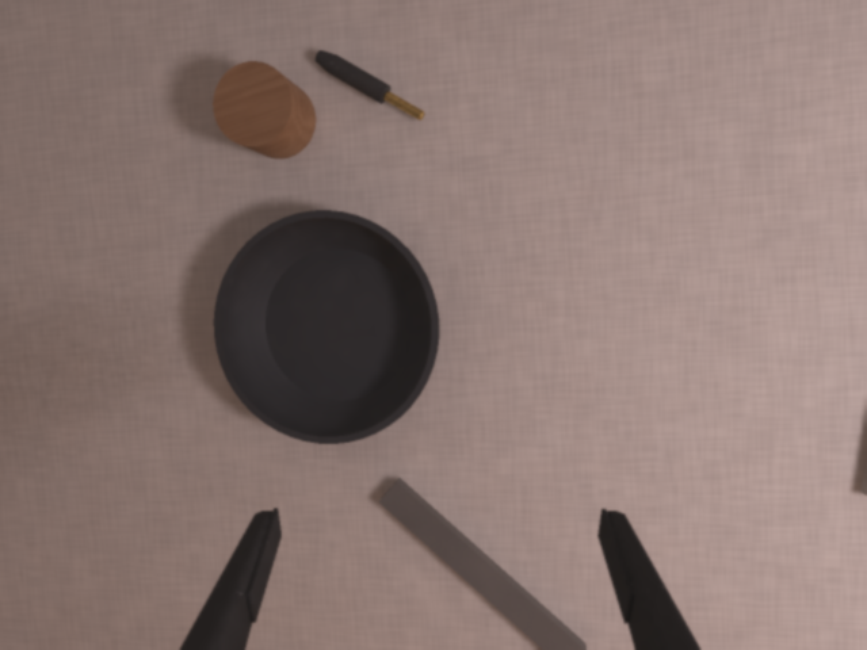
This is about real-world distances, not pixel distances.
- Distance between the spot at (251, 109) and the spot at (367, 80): 47 mm
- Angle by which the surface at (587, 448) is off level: 0°
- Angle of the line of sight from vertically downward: 10°
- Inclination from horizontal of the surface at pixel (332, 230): 55°
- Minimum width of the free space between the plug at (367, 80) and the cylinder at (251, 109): 12 mm
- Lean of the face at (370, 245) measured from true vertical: 41°
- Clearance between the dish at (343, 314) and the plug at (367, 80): 47 mm
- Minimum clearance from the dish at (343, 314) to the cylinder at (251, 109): 28 mm
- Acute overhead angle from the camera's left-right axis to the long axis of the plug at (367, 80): 31°
